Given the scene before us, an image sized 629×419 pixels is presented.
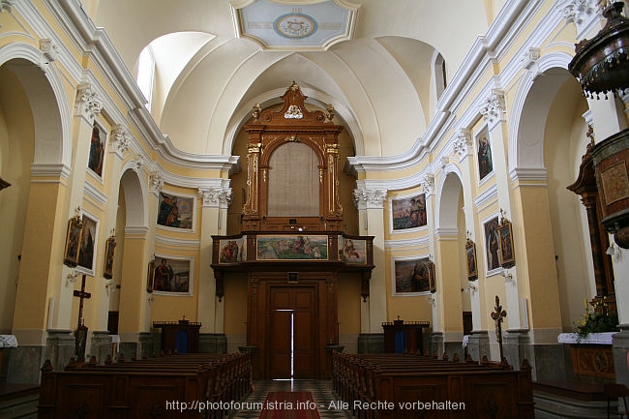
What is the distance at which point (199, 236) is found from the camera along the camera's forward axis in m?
18.6

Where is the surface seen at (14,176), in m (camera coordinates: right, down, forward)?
(-5.76, -0.63, 10.46)

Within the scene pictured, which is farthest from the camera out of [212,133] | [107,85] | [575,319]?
[212,133]

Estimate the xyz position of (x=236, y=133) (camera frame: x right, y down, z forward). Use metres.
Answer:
(-2.96, -2.90, 20.62)

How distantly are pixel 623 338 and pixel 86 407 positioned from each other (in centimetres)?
688

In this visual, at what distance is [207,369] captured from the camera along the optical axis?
7.65 m

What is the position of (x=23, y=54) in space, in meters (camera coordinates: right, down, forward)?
(-4.76, -2.54, 8.91)

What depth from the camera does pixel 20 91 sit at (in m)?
10.1

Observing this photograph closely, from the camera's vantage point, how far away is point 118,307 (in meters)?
17.2

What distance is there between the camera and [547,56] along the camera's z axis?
30.9ft

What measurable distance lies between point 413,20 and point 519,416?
11180 mm

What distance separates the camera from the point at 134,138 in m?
14.8

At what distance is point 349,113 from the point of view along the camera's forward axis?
2042 centimetres

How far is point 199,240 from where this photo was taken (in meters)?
18.5

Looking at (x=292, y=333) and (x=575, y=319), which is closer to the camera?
(x=575, y=319)

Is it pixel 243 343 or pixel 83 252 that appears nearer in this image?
pixel 83 252

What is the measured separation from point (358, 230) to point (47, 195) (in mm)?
11690

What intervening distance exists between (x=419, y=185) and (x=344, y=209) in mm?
3220

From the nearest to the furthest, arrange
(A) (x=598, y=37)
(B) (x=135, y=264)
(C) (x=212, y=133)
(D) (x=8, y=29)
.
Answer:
(A) (x=598, y=37), (D) (x=8, y=29), (B) (x=135, y=264), (C) (x=212, y=133)

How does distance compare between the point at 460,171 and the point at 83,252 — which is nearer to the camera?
the point at 83,252

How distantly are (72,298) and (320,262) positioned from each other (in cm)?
812

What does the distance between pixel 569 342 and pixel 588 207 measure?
254 centimetres

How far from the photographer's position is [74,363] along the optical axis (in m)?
8.34
